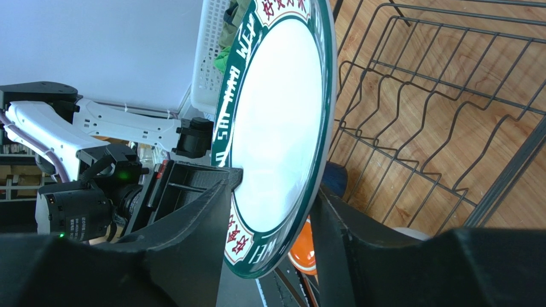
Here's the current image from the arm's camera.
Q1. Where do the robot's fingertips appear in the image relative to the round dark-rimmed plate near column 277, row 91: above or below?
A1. below

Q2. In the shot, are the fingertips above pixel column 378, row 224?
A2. yes

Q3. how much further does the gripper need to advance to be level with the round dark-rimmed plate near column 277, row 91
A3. 7.2 cm

